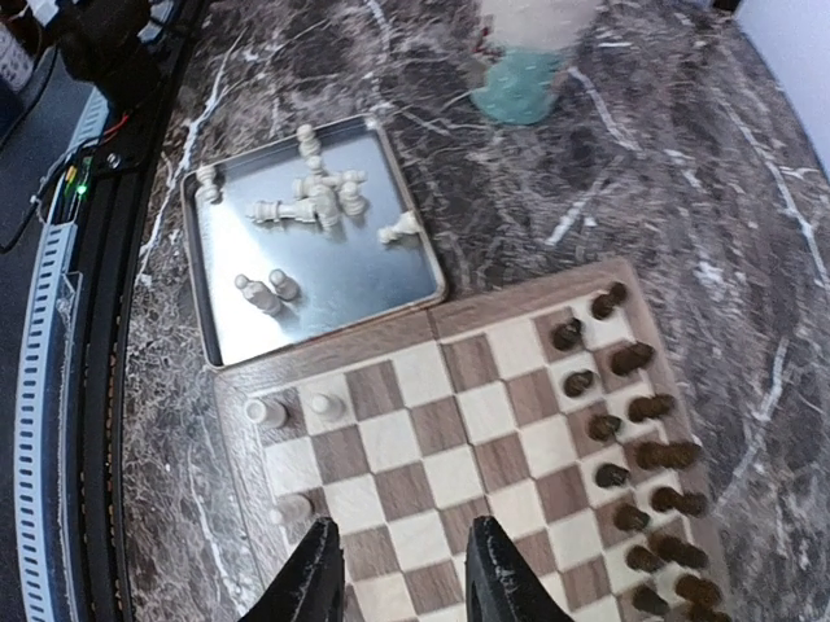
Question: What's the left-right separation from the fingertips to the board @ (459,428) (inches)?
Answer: 1.2 inches right to line up with the board @ (459,428).

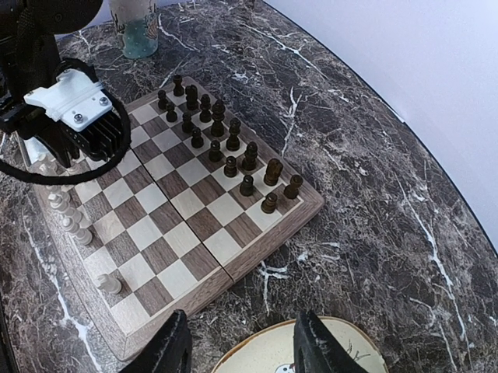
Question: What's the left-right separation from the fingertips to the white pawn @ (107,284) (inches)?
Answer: 5.2 inches left to line up with the white pawn @ (107,284).

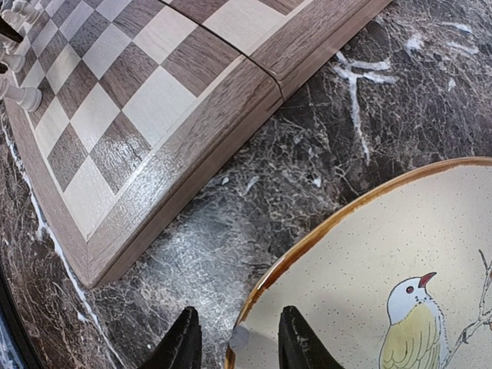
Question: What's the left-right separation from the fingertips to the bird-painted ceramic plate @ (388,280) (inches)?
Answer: 2.5 inches right to line up with the bird-painted ceramic plate @ (388,280).

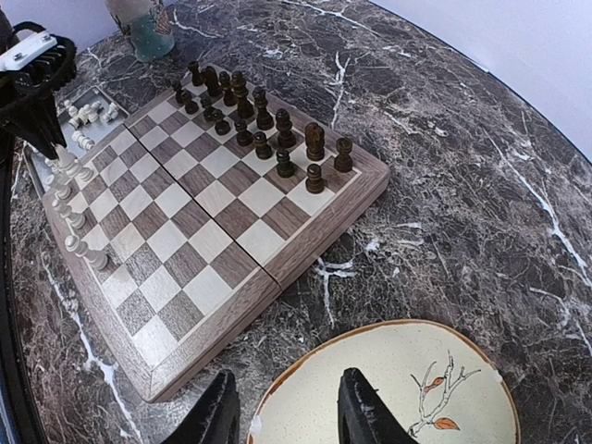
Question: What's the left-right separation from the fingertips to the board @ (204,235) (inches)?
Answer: 2.8 inches left to line up with the board @ (204,235).

